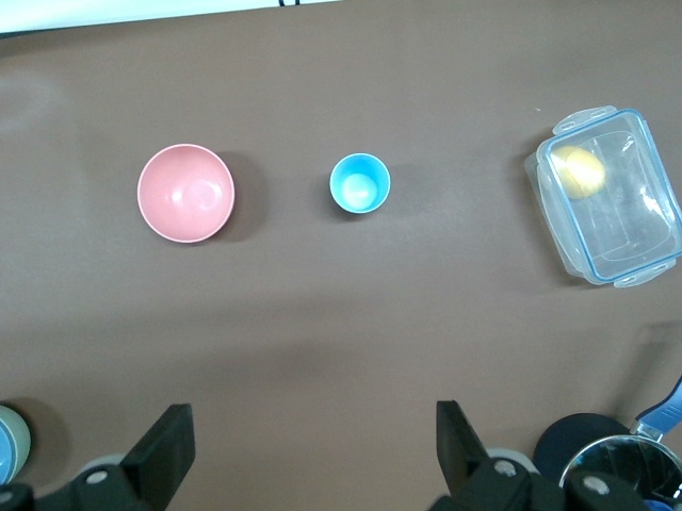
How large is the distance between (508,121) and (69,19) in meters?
0.67

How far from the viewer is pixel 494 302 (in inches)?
23.75

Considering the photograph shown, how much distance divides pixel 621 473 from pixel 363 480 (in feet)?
1.18

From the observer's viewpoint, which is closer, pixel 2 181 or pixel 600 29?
pixel 600 29

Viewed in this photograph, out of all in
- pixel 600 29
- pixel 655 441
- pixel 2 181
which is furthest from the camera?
pixel 2 181

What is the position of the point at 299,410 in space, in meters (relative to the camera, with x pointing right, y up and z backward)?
(-0.065, -0.230, -0.617)

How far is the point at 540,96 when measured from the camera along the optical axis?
0.59 m

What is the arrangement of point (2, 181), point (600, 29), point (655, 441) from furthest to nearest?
point (2, 181), point (600, 29), point (655, 441)

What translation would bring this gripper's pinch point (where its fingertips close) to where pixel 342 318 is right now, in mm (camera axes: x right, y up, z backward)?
(9, -32, -448)

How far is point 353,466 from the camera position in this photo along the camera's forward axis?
0.62 metres

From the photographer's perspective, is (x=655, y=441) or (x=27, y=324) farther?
(x=27, y=324)

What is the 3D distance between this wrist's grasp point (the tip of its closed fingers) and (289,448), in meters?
0.52

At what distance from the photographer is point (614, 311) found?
23.53 inches

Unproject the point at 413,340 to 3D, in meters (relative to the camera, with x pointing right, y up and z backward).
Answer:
(0.104, -0.122, -0.609)

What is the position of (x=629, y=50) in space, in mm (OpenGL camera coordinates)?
(410, 297, -587)

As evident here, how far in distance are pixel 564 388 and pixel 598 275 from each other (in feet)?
0.60

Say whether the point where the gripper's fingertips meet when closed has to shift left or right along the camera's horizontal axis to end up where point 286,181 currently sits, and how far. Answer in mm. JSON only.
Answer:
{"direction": "left", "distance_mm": 74}

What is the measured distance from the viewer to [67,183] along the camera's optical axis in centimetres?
62.4

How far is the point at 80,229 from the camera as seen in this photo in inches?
24.58

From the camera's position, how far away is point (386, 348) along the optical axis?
0.61 meters

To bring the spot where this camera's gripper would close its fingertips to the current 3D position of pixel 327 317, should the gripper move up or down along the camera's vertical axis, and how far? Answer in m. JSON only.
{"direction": "down", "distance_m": 0.030}

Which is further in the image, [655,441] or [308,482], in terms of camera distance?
[308,482]

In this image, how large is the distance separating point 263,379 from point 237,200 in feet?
0.89

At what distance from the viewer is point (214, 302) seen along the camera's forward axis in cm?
61.9

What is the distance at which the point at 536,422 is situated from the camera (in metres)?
0.60

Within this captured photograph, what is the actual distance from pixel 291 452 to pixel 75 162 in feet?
1.81

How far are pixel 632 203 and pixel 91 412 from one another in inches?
32.96
